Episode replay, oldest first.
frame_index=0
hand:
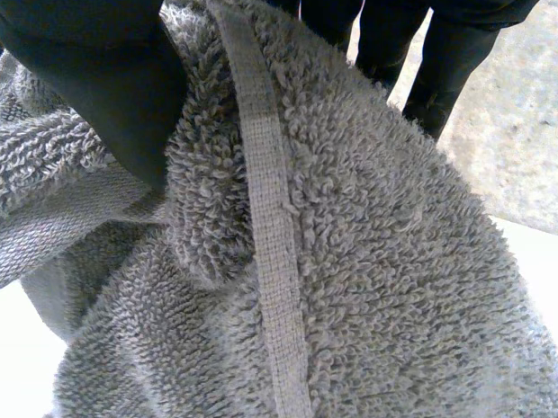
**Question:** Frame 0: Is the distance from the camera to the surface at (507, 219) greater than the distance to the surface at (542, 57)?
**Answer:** Yes.

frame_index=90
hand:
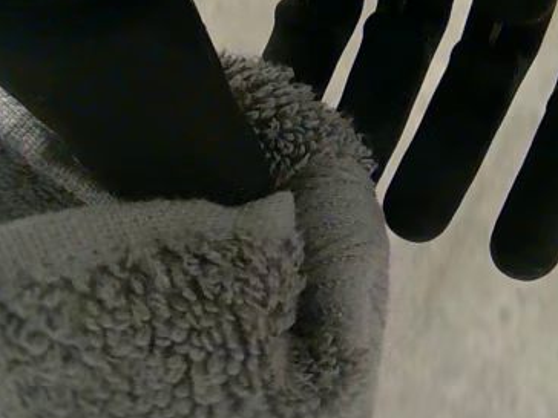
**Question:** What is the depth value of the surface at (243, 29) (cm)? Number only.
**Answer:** 88.9

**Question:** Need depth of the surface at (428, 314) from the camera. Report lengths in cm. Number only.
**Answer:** 67.0

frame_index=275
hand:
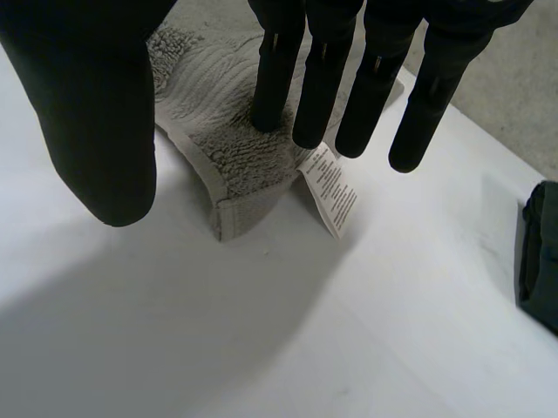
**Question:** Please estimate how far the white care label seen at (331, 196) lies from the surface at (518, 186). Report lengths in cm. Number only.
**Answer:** 33.4

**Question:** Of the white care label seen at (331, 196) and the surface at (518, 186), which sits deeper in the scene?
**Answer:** surface at (518, 186)

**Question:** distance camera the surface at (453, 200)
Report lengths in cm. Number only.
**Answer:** 29.1

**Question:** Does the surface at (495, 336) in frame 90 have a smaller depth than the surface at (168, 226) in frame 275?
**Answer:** No.

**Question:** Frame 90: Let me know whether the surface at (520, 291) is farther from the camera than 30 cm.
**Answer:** Yes.

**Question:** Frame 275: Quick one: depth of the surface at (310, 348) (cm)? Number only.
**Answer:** 14.8

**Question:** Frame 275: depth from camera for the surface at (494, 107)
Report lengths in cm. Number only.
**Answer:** 54.5

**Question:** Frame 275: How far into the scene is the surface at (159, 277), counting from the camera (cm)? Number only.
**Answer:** 13.7

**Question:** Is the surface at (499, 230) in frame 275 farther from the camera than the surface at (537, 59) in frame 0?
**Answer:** No.

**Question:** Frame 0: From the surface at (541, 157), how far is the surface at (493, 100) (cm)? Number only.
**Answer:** 11.6

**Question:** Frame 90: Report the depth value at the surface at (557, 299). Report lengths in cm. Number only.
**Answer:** 61.3

